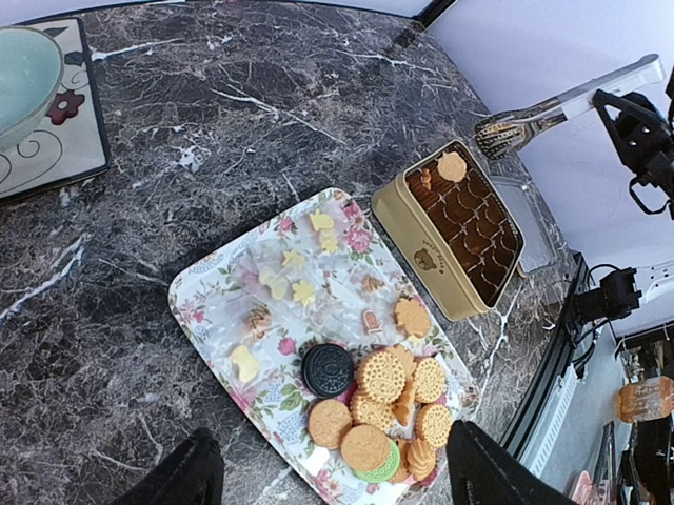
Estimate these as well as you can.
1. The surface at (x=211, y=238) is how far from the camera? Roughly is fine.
Around 291 millimetres.
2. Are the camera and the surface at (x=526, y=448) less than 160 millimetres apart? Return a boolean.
False
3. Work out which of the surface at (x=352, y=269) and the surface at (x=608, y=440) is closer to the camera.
The surface at (x=352, y=269).
